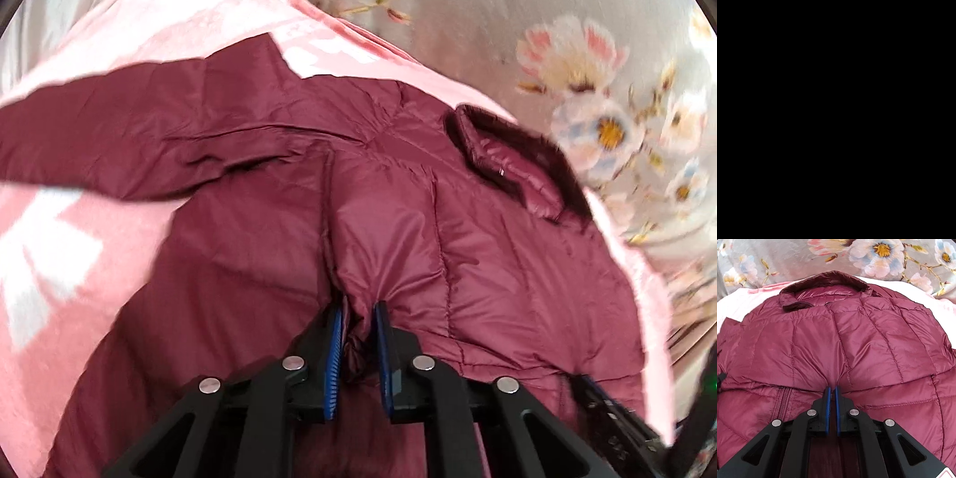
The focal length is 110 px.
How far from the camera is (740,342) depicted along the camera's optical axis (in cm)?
16.9

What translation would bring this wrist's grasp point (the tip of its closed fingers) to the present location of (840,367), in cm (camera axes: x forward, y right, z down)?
(-1.1, 0.5, -3.1)

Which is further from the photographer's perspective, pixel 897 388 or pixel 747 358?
pixel 747 358

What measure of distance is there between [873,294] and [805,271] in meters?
0.33

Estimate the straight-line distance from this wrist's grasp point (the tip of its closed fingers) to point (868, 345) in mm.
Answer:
70

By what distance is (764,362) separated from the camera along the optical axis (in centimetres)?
12.4

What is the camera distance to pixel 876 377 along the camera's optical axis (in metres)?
0.10

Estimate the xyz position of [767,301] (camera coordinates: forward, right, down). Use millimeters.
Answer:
(270, -212, -180)

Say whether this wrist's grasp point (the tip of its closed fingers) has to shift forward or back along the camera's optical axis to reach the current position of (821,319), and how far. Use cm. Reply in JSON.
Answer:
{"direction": "forward", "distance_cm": 4.3}

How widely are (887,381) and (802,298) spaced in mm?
272

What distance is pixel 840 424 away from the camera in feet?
0.21

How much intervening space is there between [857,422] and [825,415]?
0.02 m

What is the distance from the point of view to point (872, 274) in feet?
1.14

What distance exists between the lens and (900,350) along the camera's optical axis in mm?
125

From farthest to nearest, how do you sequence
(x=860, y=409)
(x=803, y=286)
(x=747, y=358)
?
(x=803, y=286)
(x=747, y=358)
(x=860, y=409)

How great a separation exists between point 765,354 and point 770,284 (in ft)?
1.61

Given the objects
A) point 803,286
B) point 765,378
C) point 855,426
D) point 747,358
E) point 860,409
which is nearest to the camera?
point 855,426

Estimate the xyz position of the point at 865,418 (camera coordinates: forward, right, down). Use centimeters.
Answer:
(6.5, 1.9, 3.9)

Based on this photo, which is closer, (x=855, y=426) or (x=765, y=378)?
(x=855, y=426)

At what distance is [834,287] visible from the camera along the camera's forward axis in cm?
25.7

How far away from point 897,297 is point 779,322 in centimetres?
25.7

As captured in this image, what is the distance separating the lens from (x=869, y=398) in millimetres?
92

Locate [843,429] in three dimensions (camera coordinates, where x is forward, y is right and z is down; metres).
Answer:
(0.061, 0.005, 0.044)

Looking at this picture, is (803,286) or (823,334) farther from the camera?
(803,286)

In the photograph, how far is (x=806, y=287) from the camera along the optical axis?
0.875 feet

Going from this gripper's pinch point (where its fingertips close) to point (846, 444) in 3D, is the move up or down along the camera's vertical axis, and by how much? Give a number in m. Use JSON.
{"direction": "down", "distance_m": 0.027}

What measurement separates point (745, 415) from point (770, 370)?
0.06 m
